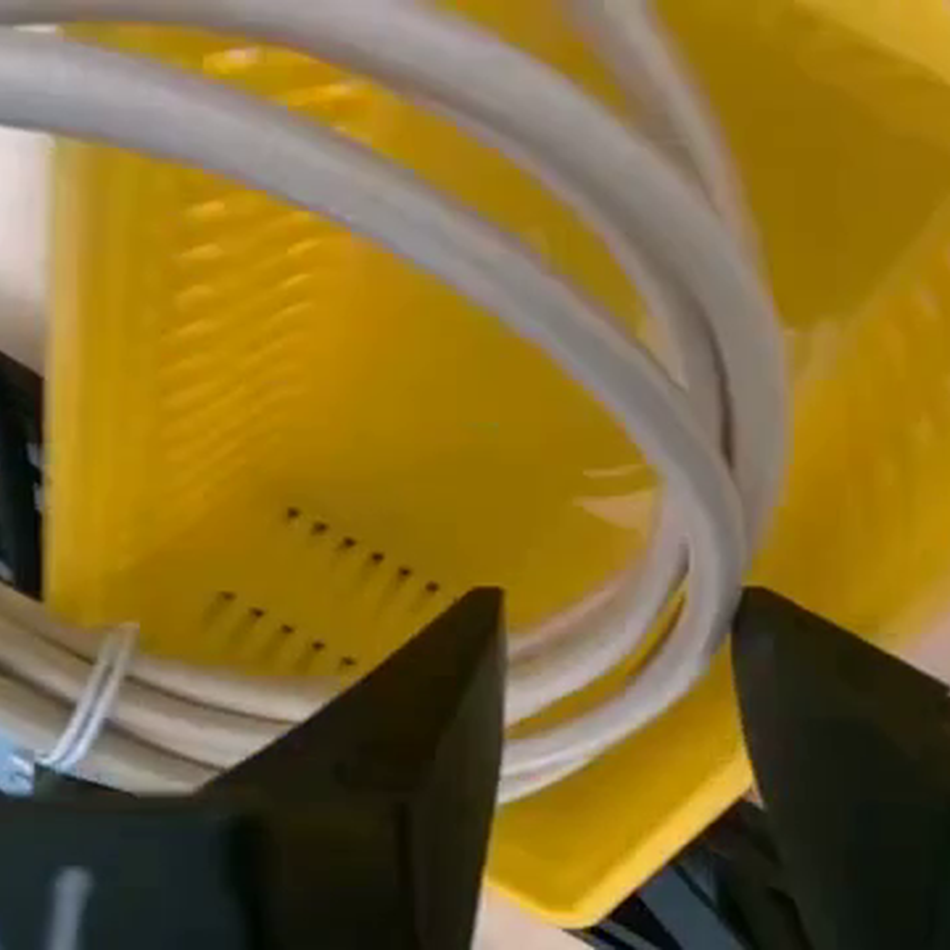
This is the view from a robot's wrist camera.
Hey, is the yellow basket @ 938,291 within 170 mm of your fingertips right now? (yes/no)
Yes.

